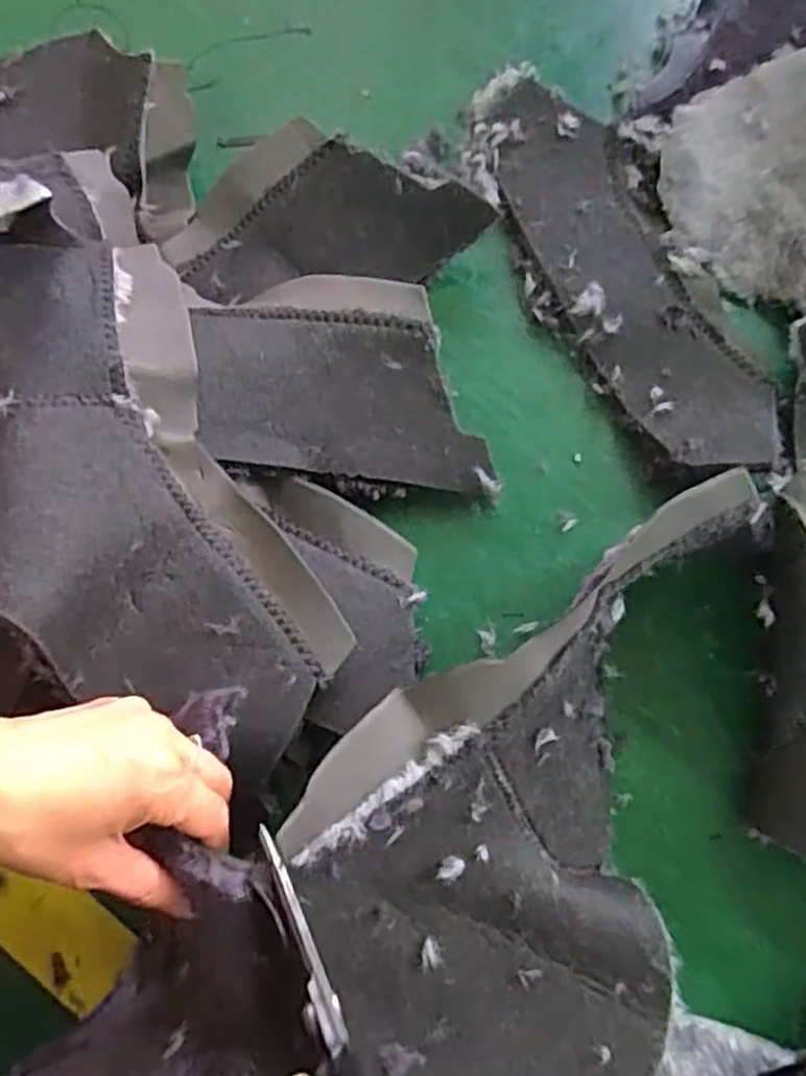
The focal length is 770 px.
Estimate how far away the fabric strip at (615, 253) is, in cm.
52.5
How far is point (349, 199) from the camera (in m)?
0.493
